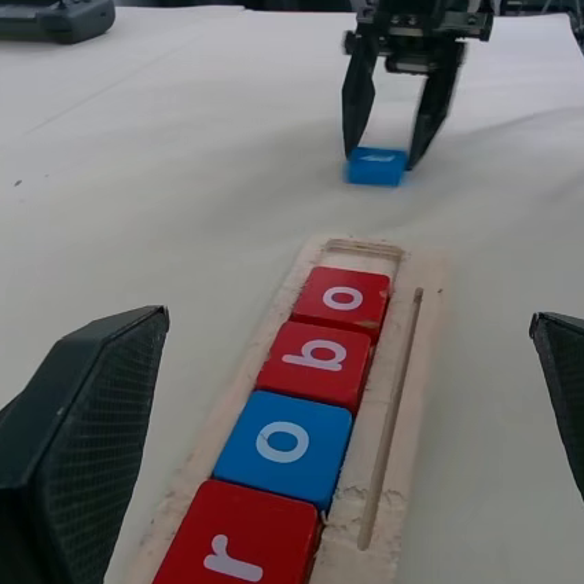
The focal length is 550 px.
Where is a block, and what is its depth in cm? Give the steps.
Location: (235, 564)
Endpoints: (172, 541), (305, 579)
Apparent size = sqrt((305 - 172)^2 + (579 - 541)^2) = 138 px
Real size: about 3.0 cm
Depth = focal length * real size / apparent size = 550 * 3.0 / 138 = 12.0 cm
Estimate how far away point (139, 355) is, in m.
0.088
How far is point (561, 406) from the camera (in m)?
0.094
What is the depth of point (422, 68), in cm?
29.7
